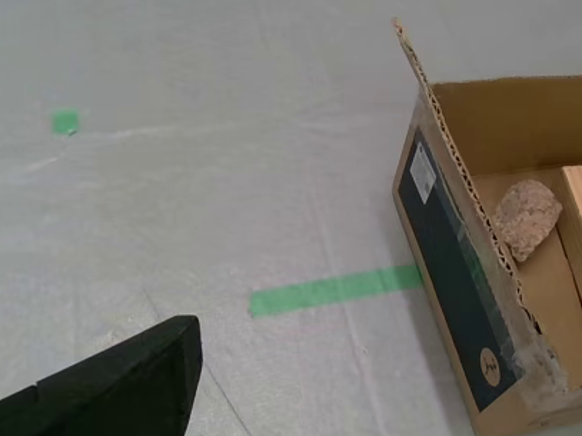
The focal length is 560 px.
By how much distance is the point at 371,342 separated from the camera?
37.8 cm

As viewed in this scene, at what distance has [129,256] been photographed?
1.344ft

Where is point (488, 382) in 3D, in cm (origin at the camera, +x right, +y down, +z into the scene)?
(11.4, 9.5, 31.3)

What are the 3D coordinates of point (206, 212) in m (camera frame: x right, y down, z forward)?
(-0.062, -0.004, 0.434)

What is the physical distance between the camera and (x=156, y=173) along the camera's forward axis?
0.452 meters

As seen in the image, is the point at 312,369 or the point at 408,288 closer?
the point at 312,369

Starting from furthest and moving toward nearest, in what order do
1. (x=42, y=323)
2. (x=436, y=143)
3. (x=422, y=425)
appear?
(x=42, y=323), (x=422, y=425), (x=436, y=143)

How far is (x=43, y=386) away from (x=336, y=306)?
0.324 m

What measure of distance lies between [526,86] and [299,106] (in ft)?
0.640

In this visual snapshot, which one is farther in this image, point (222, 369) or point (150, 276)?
point (150, 276)

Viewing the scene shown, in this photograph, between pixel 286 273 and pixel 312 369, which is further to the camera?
pixel 286 273

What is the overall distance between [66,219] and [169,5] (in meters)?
0.253

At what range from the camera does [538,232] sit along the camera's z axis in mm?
391

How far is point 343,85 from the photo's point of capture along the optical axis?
0.516 m

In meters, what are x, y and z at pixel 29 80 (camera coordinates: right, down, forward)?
(-0.215, -0.113, 0.502)

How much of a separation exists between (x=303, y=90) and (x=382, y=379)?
267 mm

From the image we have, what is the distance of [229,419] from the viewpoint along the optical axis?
1.140 ft

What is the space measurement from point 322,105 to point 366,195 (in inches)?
3.99

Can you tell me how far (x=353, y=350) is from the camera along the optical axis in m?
0.375

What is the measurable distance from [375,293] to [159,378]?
0.320 meters

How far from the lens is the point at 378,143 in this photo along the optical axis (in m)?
0.478

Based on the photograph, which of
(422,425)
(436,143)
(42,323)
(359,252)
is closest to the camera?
(436,143)

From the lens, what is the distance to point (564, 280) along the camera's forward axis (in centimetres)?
39.9
